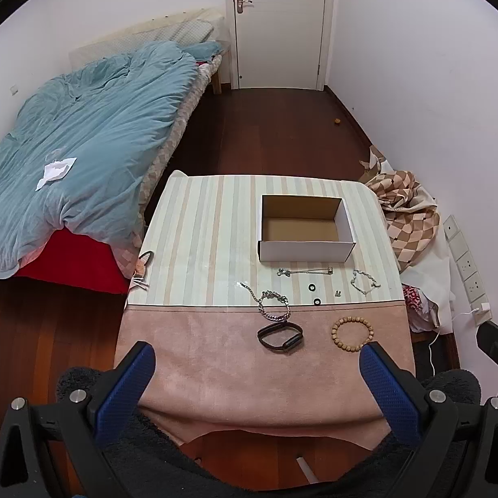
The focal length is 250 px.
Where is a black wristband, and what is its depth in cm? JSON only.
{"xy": [266, 331], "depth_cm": 42.4}
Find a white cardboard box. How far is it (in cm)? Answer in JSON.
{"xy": [298, 228], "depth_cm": 53.6}
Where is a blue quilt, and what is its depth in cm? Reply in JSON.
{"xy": [108, 115], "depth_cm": 65.0}
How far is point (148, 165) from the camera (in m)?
0.623
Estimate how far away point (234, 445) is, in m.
0.673
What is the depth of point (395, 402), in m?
0.074
